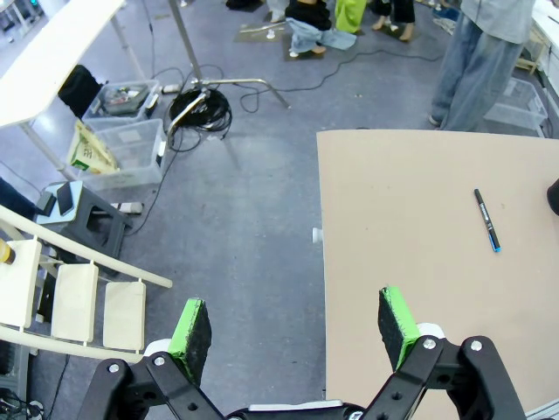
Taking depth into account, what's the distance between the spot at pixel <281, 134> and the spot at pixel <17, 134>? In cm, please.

249.7 cm

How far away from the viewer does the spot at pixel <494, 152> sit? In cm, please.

57.8 cm

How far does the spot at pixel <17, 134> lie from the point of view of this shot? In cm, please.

215.9 cm

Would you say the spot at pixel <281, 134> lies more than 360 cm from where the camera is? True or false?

False

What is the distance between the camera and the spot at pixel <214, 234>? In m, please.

1.530 m

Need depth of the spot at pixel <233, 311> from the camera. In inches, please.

53.0 in

